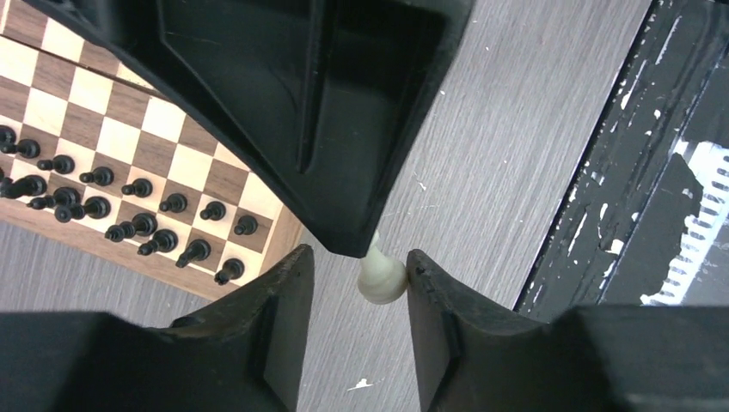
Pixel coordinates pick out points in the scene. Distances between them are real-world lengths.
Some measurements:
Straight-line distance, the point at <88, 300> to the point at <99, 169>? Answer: 13.5 cm
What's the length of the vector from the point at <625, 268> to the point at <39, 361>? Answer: 38.4 cm
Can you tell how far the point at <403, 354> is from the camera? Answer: 33.7 cm
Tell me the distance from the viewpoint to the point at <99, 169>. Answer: 28.9 cm
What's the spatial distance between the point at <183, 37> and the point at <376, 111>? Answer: 4.2 cm
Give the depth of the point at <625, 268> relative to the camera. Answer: 31.7 cm
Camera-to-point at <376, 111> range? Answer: 8.1 cm
